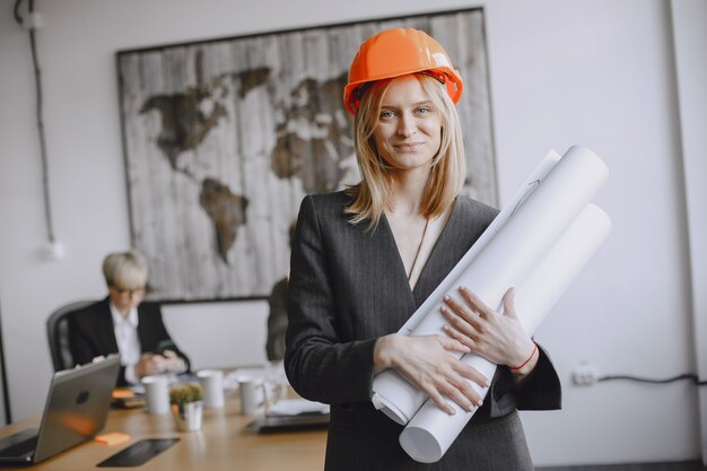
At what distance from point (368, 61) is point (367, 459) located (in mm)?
633

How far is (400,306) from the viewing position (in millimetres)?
1136

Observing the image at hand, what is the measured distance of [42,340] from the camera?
405 cm

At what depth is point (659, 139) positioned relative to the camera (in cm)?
345

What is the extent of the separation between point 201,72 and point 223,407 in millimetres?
2026

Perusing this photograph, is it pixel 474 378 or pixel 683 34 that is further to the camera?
pixel 683 34

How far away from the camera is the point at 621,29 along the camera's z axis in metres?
3.45

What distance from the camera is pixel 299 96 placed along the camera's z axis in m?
3.71

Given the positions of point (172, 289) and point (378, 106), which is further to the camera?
point (172, 289)

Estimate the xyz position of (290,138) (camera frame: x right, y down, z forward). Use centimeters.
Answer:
(-33, -51, 373)

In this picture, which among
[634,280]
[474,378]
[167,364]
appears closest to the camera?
[474,378]

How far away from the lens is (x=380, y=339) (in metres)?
1.05

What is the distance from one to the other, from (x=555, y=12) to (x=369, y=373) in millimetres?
2946

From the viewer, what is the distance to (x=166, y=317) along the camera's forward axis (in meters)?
3.89

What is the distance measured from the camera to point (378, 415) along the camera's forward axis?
1.13 meters

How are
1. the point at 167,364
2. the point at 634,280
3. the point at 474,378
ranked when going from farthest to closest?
the point at 634,280 → the point at 167,364 → the point at 474,378

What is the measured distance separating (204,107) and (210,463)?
94.1 inches

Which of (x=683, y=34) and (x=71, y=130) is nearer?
(x=683, y=34)

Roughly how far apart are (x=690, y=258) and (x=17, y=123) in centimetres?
365

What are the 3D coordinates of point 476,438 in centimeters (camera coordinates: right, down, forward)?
(20, 32, 113)

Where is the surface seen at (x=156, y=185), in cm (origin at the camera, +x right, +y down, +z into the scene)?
(-107, -27, 387)

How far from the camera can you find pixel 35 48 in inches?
157

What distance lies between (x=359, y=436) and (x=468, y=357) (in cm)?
22
